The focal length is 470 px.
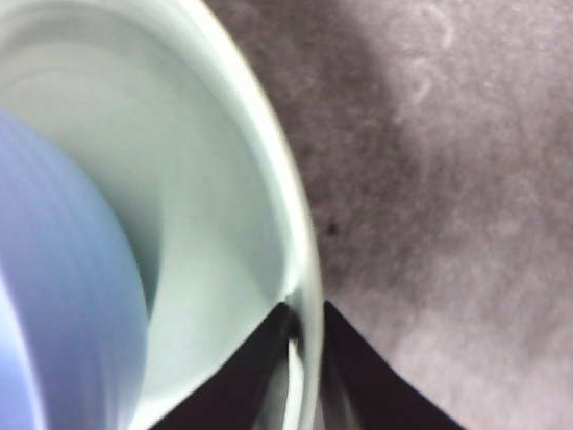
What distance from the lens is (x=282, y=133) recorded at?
12.6 centimetres

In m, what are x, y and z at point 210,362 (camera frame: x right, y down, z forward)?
(-0.024, 0.047, 0.150)

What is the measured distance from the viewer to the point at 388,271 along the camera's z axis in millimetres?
125

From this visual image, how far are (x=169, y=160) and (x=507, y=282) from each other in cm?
9.9

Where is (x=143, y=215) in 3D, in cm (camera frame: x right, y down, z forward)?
(-4.4, 0.0, 14.8)

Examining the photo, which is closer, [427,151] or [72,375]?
[72,375]

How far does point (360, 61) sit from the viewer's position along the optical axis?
0.116 meters

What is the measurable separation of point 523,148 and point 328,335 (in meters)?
0.062

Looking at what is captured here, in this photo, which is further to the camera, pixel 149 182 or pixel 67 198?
pixel 149 182

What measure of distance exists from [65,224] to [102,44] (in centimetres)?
6.3

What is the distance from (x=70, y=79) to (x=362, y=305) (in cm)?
11.0

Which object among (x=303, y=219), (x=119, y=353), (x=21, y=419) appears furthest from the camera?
(x=303, y=219)

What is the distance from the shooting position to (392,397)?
0.077 metres

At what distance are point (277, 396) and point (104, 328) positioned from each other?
0.040 m

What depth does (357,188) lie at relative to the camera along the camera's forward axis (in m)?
0.123

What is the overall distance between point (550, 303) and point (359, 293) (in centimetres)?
4.6

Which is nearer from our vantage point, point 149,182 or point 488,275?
point 488,275

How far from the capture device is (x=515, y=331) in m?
0.116

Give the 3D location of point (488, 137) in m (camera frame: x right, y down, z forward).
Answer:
(0.047, -0.018, 0.109)

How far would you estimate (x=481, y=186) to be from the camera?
0.112m

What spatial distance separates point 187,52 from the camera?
5.14 inches

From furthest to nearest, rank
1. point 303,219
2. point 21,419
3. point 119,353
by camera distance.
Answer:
point 303,219
point 119,353
point 21,419

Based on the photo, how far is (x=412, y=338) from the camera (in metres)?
0.126
